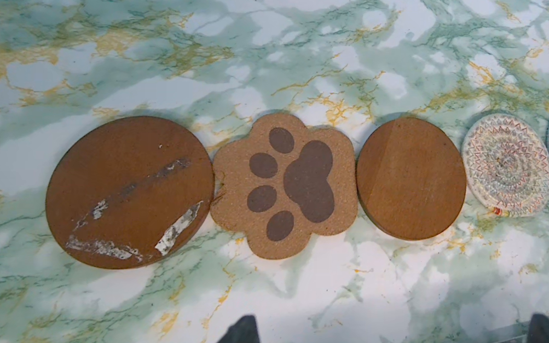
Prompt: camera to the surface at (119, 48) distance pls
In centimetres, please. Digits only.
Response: 37.1

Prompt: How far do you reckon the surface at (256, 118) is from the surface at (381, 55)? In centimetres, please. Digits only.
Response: 14.4

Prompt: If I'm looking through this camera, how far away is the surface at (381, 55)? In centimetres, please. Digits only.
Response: 37.0

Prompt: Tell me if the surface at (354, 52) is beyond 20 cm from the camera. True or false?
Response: True.

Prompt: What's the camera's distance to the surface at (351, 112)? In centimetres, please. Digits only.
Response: 35.7

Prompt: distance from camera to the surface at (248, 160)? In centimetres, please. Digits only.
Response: 34.1

